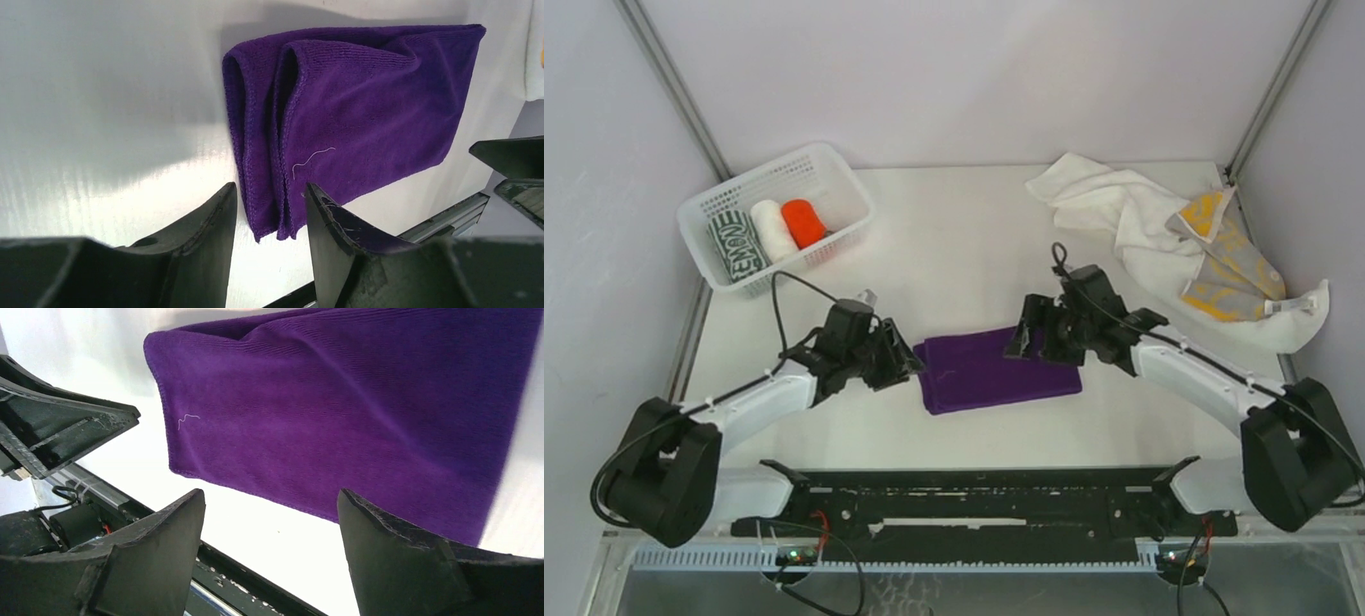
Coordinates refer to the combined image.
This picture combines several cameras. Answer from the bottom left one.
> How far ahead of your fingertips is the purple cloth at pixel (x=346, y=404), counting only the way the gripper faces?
70 millimetres
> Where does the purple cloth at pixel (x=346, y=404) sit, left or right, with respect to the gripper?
Right
